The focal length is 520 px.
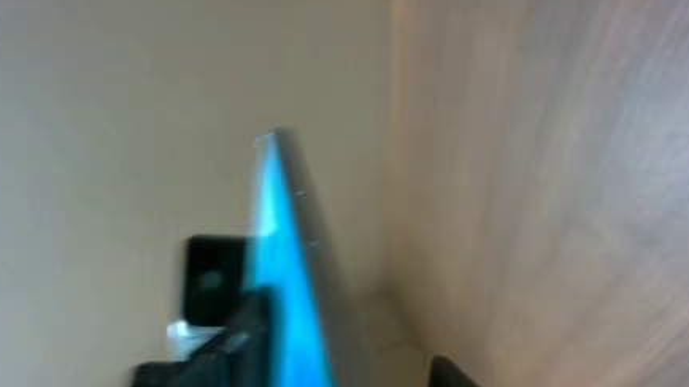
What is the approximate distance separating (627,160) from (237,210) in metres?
0.461

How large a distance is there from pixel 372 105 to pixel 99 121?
0.302m

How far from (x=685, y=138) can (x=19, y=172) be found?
20.55 inches

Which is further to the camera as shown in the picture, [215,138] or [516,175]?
[215,138]

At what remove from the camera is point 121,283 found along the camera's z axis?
2.157 feet

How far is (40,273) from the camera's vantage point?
0.580 meters

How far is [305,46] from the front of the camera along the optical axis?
51.0 centimetres

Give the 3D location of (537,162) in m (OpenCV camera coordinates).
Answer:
(0.144, -0.023, 0.390)

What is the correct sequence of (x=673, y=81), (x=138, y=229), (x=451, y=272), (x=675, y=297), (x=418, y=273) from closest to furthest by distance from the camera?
(x=673, y=81), (x=675, y=297), (x=138, y=229), (x=451, y=272), (x=418, y=273)

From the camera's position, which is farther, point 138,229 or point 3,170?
point 138,229

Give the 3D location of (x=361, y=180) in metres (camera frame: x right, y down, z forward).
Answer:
(0.022, -0.019, 0.721)

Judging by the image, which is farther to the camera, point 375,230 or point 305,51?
point 375,230

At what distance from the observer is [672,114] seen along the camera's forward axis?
10.44 inches

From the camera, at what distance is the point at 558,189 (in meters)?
0.380

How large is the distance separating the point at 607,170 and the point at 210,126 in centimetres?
37.2

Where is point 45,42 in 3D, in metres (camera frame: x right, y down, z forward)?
(-0.237, -0.120, 0.395)

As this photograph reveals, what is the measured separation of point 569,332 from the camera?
438mm

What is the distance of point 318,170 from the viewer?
66.6cm

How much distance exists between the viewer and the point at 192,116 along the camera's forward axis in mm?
512

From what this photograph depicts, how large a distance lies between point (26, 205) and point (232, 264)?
389 mm

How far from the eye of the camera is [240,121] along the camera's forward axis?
546 mm

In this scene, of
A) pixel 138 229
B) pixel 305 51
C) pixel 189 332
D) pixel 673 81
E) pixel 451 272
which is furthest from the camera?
pixel 451 272

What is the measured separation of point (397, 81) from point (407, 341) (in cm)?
55.1
